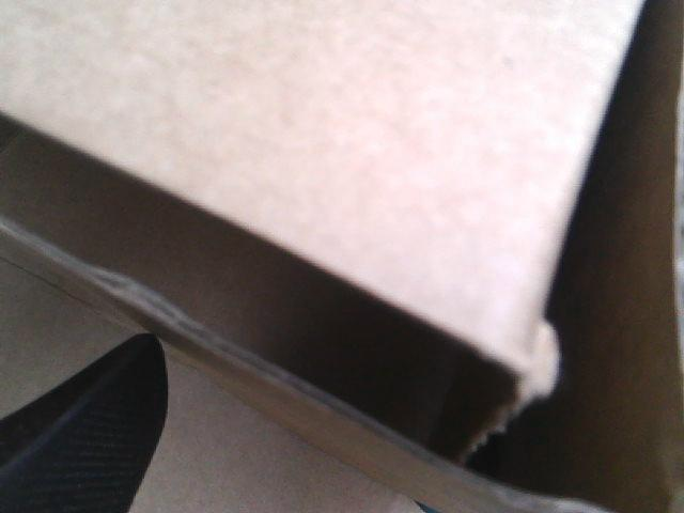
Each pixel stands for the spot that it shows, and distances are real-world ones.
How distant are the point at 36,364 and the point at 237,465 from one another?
0.106m

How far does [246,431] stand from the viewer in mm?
228

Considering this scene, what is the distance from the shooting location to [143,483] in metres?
0.221

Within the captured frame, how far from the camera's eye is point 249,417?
0.231 metres

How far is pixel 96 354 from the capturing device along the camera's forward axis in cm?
24.7

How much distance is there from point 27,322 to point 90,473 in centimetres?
19.7

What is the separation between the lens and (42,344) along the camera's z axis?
0.819 feet

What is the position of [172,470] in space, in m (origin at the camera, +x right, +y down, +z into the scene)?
(-0.071, 0.100, 0.223)

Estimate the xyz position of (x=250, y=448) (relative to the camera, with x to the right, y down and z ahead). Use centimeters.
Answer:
(-3.8, 9.2, 22.6)

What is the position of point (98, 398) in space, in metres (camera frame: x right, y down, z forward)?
(-0.042, 0.029, 0.092)

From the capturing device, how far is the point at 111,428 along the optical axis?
0.097m

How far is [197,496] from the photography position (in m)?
0.219

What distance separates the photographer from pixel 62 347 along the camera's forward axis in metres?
0.248

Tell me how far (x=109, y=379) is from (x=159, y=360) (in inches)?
0.88

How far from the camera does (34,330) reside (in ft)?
0.829
